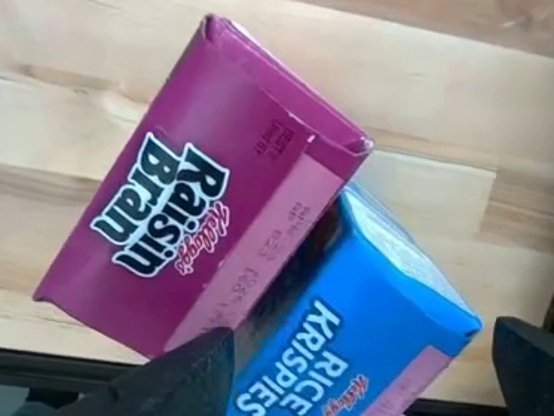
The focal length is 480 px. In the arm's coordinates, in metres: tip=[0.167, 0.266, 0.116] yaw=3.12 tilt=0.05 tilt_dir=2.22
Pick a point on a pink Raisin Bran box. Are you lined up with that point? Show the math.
Pink Raisin Bran box: pixel (241, 156)
Going straight down, the gripper lands at: (361, 334)
Gap right in the image ~ -0.026 m
Gap up in the image ~ 0.039 m
Image right, in the arm's axes = (cos(yaw), sin(yaw)) = (cos(3.12), sin(3.12)) = (-1.000, 0.022)
Image up, in the arm's axes = (-sin(yaw), cos(yaw)) = (-0.022, -1.000)
Move = gap right * image right + gap up * image up = -0.026 * (-1.000, 0.022) + 0.039 * (-0.022, -1.000) = (0.025, -0.040) m
Goal = tip + move = (0.167, 0.266) + (0.025, -0.040) = (0.192, 0.226) m
Distance to move = sqrt(0.025**2 + (-0.040)**2) = 0.047 m
Lined up (within 0.02 m)? 0.047 >= 0.02, so no
